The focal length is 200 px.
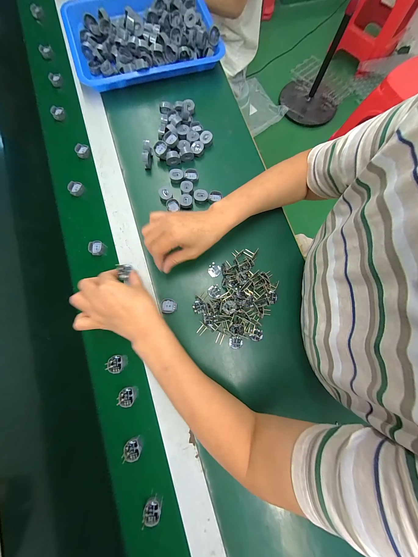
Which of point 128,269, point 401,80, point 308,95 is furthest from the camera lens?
point 308,95

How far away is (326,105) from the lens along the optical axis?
1.357 meters

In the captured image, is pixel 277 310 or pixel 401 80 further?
pixel 401 80

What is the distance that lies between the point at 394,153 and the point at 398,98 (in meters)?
1.146

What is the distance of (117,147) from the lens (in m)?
0.430

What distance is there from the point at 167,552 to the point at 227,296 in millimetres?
463

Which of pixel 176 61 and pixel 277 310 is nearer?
pixel 277 310

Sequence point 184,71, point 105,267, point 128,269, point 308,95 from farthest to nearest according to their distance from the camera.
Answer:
point 308,95 > point 184,71 > point 105,267 > point 128,269

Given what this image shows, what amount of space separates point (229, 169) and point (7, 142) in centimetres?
91.3

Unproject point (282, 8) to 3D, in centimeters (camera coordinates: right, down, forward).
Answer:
(51.3, -188.5, 140.4)

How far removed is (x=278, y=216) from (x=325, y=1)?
2.395 metres

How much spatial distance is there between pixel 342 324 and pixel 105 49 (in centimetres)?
71.5

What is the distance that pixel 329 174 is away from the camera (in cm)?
30.5

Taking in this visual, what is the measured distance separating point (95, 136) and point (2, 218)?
57.5 centimetres

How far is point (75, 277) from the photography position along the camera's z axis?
0.380m

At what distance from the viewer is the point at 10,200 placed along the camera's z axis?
779 millimetres

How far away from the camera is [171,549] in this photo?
1.181ft

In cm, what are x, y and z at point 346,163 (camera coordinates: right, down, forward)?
(19.0, -15.9, 27.7)

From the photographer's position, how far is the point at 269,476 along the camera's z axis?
8.60 inches

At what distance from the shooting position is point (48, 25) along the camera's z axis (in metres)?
0.494

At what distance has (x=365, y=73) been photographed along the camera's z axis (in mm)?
1312

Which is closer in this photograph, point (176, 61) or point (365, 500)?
point (365, 500)

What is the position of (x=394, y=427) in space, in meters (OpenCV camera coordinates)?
(0.167, 0.134, 0.180)
